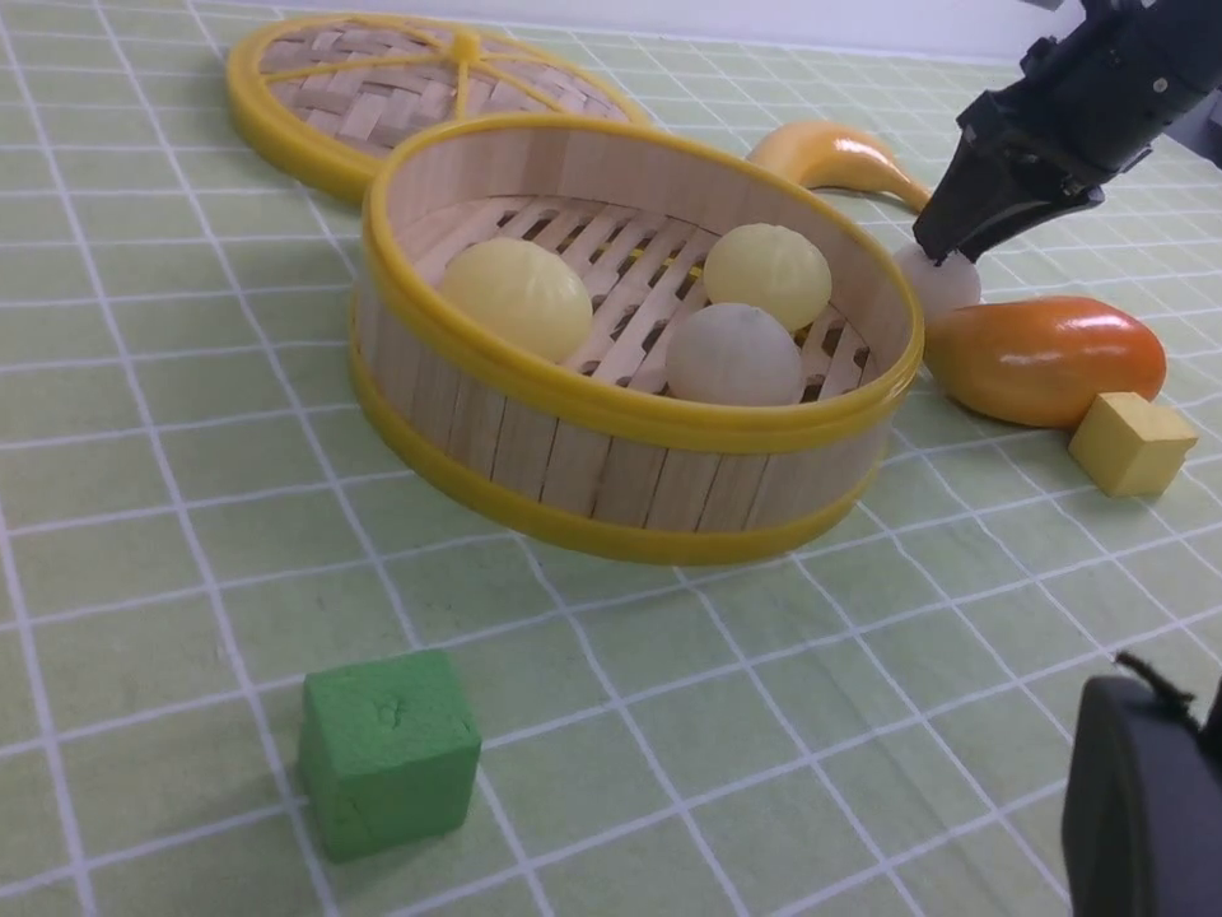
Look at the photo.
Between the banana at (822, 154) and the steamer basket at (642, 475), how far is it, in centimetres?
approximately 36.0cm
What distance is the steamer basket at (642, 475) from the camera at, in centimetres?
approximately 37.6cm
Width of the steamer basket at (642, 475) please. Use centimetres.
approximately 18.9cm
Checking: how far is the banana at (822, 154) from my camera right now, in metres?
approximately 0.673m
